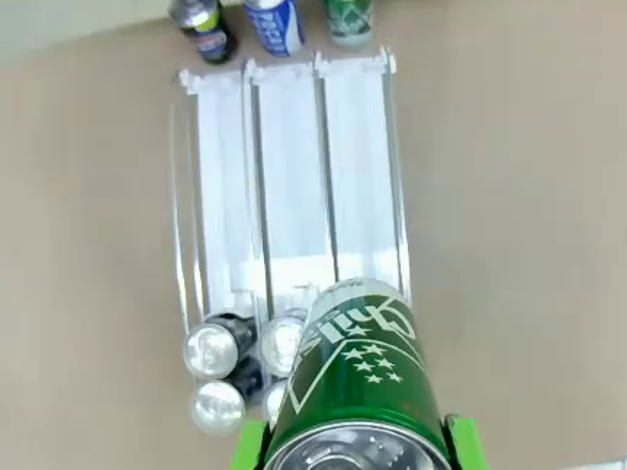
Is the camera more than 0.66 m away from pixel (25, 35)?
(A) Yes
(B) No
(A) Yes
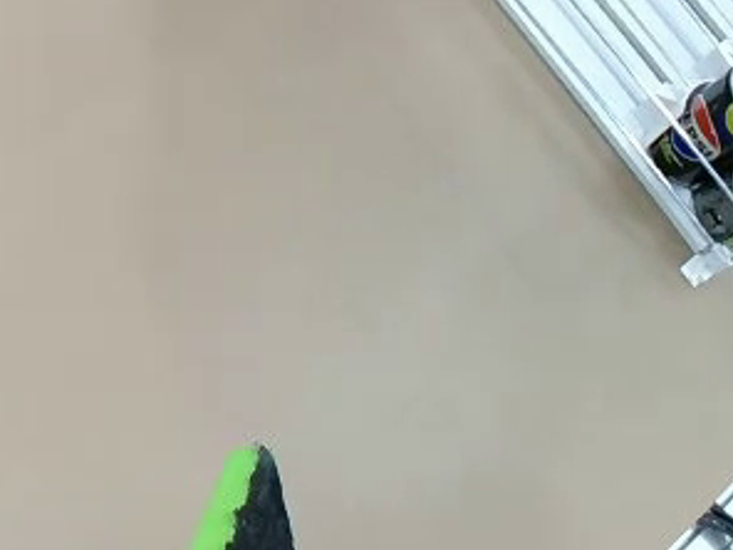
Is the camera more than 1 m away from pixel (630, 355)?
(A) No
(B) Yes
(A) No
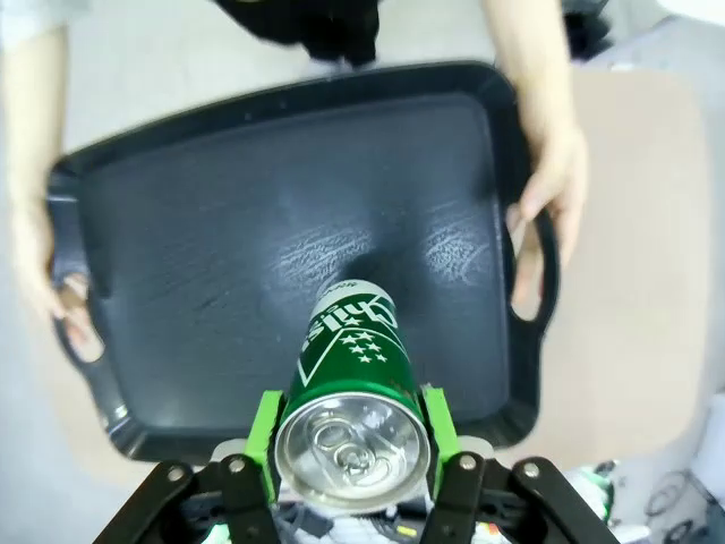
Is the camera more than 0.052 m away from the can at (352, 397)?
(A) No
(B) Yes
(B) Yes
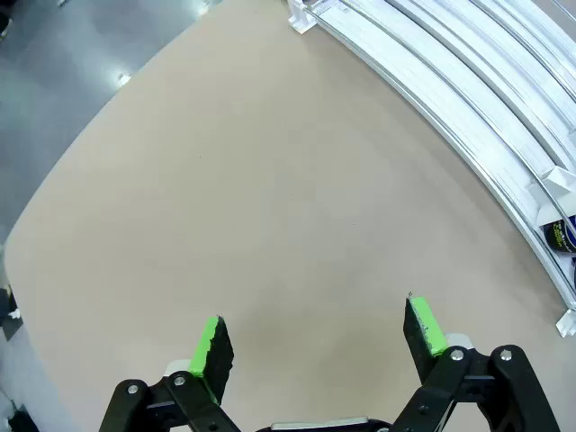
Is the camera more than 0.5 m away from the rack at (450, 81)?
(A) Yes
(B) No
(B) No
